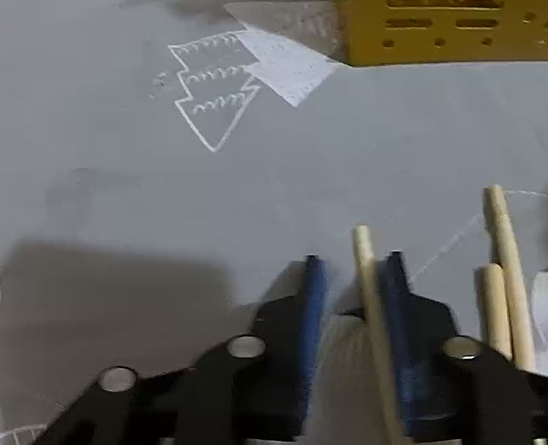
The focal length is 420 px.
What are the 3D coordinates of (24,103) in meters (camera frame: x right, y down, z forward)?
(-0.129, -0.053, 0.179)

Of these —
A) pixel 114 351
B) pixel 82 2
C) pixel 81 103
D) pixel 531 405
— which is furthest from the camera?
pixel 82 2

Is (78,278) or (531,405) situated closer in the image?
(531,405)

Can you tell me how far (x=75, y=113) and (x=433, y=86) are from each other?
15.7cm

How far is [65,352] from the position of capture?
12.6 cm

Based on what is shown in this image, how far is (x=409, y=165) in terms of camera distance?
14.2cm

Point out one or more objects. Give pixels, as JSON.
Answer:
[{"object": "chopstick", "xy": [387, 380]}]

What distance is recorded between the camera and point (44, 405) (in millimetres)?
118

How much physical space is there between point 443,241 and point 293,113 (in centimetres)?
7.3

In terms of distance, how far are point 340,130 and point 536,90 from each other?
0.302ft

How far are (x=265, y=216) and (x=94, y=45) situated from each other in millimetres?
136

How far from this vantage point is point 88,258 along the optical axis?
13.9 cm

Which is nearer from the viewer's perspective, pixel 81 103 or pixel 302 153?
pixel 302 153

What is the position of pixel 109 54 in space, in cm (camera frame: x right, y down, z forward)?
(-8.4, -7.8, 18.5)

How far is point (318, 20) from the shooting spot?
18.2 centimetres

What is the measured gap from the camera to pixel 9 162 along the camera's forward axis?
0.164m

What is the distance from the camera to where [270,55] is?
17.3 centimetres

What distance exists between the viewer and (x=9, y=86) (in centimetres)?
18.7
